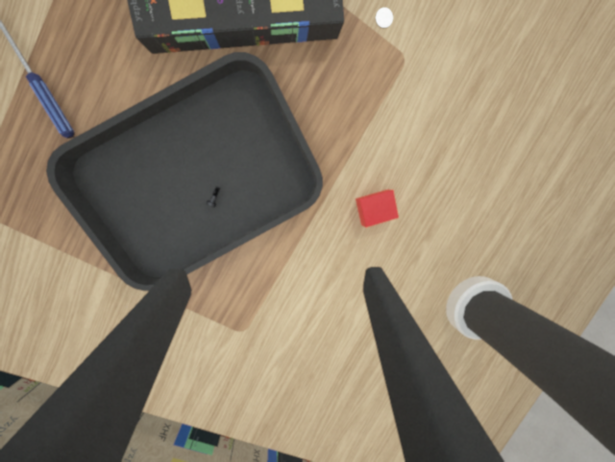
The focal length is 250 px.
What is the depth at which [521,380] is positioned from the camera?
1.360ft

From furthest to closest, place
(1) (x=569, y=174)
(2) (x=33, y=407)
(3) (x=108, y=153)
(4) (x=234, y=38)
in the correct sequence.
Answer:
(2) (x=33, y=407), (1) (x=569, y=174), (3) (x=108, y=153), (4) (x=234, y=38)

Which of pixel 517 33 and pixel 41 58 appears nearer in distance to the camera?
pixel 41 58

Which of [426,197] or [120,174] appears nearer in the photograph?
[120,174]

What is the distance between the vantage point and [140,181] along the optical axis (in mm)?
296

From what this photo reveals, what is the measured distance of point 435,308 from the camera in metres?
0.373

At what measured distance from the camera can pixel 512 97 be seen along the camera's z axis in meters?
0.325

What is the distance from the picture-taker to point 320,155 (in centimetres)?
31.4

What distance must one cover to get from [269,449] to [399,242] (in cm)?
57.0

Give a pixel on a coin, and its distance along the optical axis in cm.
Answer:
(383, 17), 29.1 cm

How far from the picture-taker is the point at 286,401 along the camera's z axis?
1.238 feet

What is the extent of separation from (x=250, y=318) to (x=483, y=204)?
358mm

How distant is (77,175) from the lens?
0.288m

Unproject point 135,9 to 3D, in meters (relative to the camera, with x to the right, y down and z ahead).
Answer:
(-0.164, -0.211, 0.240)

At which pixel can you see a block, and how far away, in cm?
[377,208], 31.4 cm

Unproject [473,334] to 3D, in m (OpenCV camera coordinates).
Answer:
(0.238, 0.149, 0.363)

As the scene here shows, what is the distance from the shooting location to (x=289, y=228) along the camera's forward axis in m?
0.327

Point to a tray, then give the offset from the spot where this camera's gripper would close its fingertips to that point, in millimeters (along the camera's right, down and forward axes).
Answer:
[179,167], offset (-139, -94, 195)

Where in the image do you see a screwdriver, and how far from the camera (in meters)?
(42,92), 0.262 meters

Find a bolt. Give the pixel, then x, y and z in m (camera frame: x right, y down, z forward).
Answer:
(213, 197), at (-0.111, -0.039, 0.299)

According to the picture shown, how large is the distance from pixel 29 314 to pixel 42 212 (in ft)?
0.438

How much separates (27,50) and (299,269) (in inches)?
14.92
